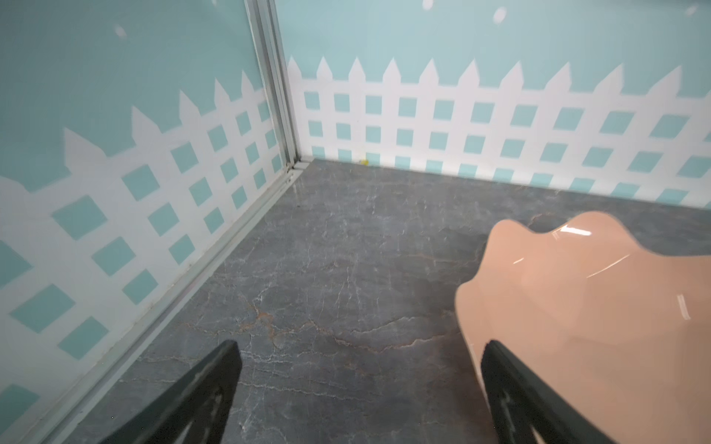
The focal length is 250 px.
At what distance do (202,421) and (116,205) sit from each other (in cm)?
28.0

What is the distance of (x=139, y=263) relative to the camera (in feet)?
0.94

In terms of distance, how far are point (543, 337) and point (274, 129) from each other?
0.49 metres

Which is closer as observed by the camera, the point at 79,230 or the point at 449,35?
the point at 79,230

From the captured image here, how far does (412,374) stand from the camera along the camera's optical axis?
0.20m

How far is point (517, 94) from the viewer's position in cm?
37.2

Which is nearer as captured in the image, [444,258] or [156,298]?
[444,258]

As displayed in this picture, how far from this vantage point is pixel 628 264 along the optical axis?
0.740 ft

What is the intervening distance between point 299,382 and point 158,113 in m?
0.31

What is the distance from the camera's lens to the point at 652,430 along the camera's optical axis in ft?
0.55

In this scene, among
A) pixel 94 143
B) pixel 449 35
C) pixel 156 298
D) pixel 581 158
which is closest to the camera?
pixel 94 143

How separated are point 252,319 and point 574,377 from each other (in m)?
0.28

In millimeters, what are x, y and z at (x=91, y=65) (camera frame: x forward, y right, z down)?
(223, -241, -126)

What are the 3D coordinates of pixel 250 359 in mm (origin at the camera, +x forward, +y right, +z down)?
(215, -94, 117)

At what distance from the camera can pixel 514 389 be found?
0.249ft

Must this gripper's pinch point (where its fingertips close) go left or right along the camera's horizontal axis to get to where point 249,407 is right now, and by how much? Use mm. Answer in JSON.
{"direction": "left", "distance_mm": 83}

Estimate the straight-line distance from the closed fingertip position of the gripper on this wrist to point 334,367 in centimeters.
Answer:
13.5

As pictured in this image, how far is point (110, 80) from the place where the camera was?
0.780ft

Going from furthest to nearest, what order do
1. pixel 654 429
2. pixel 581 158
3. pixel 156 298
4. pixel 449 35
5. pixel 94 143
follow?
pixel 581 158 → pixel 449 35 → pixel 156 298 → pixel 94 143 → pixel 654 429

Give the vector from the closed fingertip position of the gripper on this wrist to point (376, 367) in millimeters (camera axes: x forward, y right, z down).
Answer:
(114, 15, 68)

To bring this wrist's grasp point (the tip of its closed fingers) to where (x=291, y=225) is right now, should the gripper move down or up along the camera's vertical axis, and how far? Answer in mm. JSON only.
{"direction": "up", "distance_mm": 38}

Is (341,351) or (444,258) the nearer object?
(341,351)

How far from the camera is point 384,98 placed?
429 millimetres

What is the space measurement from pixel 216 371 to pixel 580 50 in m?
0.49

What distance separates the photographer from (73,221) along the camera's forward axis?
0.749 feet

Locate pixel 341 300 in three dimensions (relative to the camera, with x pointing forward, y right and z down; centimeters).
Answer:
(25.5, -1.7, 8.2)

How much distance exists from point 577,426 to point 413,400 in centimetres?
15.7
